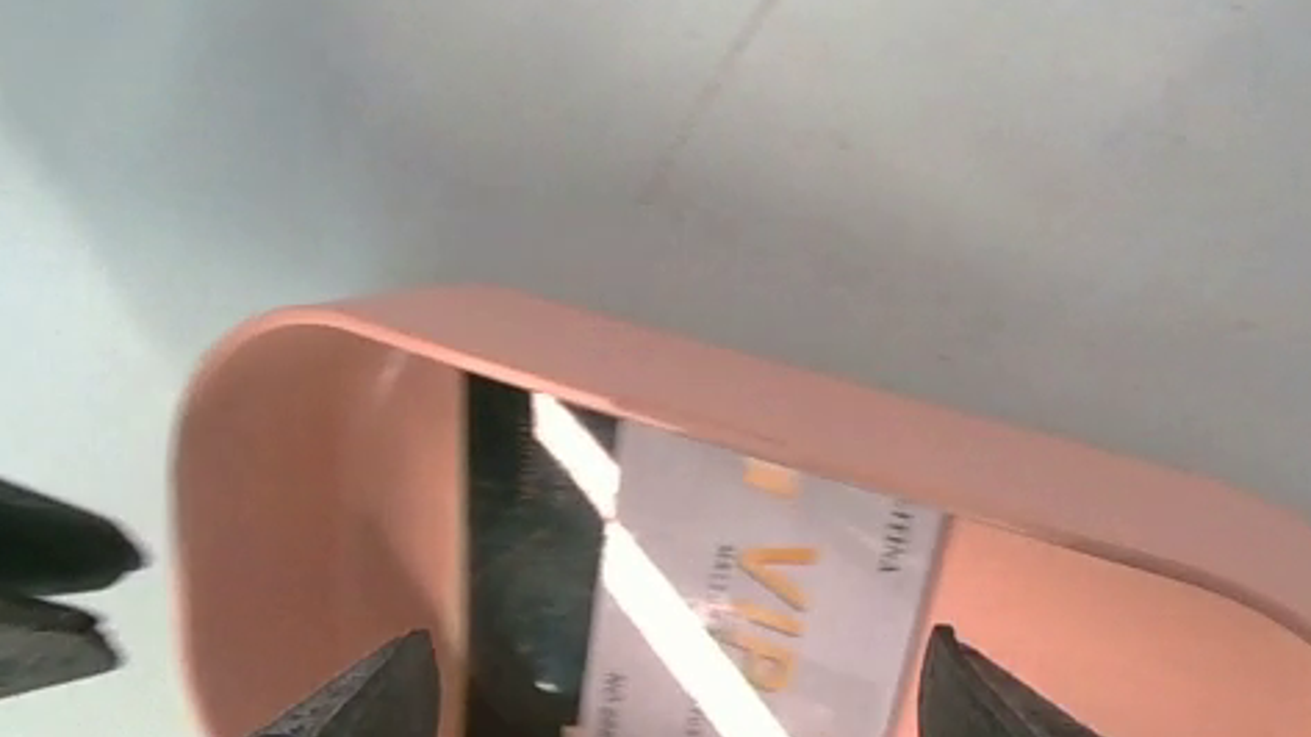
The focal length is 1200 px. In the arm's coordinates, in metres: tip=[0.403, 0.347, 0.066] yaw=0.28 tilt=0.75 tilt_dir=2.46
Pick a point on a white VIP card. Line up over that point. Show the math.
White VIP card: at (760, 588)
Going straight down, the gripper lands at: (819, 555)
Error right in the image ≈ -0.010 m
Error up in the image ≈ -0.006 m
Image right, in the arm's axes = (cos(yaw), sin(yaw)) = (cos(0.28), sin(0.28)) = (0.961, 0.276)
Image up, in the arm's axes = (-sin(yaw), cos(yaw)) = (-0.276, 0.961)
Move = error right × image right + error up × image up = -0.010 × (0.961, 0.276) + (-0.006) × (-0.276, 0.961) = (-0.008, -0.009) m
Goal = tip + move = (0.403, 0.347) + (-0.008, -0.009) = (0.395, 0.338) m
Distance to move = √((-0.008)² + (-0.009)²) = 0.012 m
Lined up to begin with (within 0.02 m)? 0.012 < 0.02, so yes
